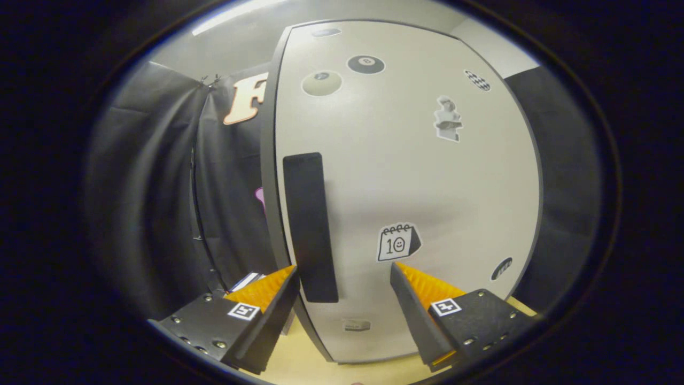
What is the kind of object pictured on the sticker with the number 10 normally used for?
Keeping track of dates
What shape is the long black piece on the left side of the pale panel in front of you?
Rectangle
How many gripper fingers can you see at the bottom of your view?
There are two gripper fingers.
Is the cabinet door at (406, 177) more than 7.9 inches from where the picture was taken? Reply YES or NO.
NO.
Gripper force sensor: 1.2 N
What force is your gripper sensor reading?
1.2 N
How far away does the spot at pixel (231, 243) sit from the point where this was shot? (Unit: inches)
26.1
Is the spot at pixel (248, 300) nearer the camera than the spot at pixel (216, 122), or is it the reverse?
spot at pixel (248, 300)
